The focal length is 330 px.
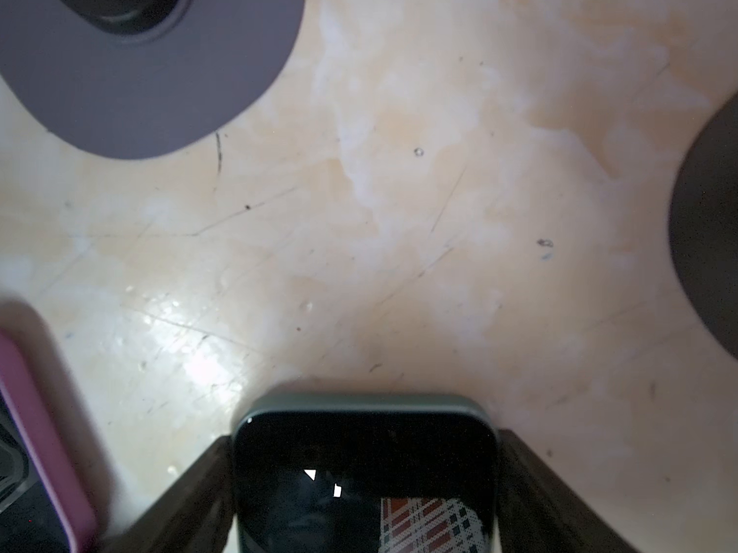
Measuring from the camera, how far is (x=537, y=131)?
8.6 centimetres

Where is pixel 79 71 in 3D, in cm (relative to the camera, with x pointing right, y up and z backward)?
(-7.4, 4.9, -8.2)

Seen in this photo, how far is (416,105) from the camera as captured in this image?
0.084 metres

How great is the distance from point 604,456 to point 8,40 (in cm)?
19.3

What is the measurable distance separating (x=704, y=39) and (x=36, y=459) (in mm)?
202

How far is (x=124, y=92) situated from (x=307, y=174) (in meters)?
0.050

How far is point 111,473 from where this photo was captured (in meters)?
0.100

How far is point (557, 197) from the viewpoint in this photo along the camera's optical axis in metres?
0.088

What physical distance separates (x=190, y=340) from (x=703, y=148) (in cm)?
14.6

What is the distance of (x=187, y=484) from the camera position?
0.242ft

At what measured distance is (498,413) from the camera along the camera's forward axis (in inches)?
3.80

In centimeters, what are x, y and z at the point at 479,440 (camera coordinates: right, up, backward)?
(2.9, -4.1, -8.8)

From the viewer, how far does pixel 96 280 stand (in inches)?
3.56

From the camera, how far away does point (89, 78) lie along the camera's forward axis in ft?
0.268
